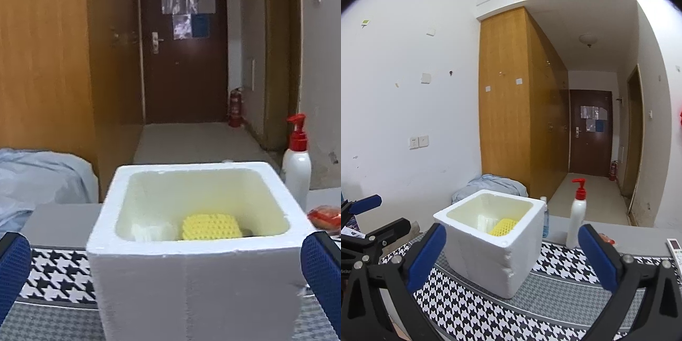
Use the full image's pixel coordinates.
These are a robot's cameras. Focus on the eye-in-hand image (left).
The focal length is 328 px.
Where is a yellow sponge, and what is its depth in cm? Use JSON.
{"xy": [213, 226], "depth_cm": 36.1}
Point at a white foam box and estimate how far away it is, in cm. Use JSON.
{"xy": [193, 305], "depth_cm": 23.4}
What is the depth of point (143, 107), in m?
3.975
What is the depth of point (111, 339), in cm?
25.3
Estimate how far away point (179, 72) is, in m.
3.866
